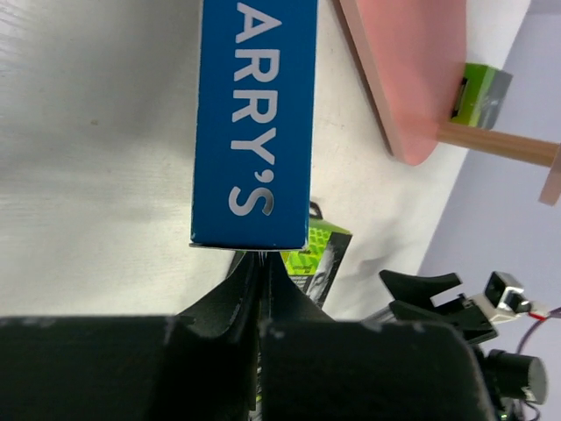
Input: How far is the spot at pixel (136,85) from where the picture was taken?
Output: 19.0cm
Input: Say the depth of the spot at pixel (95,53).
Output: 16.9cm
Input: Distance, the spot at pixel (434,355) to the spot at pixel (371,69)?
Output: 33.2cm
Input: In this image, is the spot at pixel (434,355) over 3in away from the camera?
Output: Nope
